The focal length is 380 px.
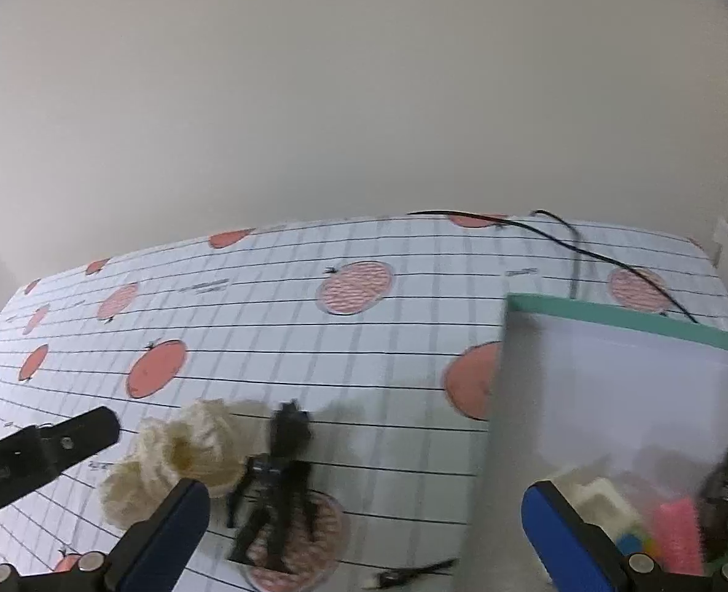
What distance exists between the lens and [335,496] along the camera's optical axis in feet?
0.658

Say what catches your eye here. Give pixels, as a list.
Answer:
- toy car [725, 485]

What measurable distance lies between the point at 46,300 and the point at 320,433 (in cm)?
62.6

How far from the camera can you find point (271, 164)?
44.3 centimetres

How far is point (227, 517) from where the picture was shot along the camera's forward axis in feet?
0.630

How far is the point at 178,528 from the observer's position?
73mm

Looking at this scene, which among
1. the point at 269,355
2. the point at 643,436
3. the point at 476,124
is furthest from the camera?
the point at 476,124

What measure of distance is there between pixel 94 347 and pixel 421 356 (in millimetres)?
372

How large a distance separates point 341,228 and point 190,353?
0.676ft

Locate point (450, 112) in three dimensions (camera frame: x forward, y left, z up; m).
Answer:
(0.378, -0.093, 0.206)

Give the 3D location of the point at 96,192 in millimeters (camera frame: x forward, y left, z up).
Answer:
(484, 422, 190)

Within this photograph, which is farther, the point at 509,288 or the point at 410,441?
the point at 509,288

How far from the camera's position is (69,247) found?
56.6 centimetres

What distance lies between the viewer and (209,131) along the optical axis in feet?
1.366

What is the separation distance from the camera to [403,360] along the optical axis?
0.268 meters

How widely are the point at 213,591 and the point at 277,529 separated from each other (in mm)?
66

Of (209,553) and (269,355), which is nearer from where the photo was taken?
(209,553)

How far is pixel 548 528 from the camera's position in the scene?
75mm
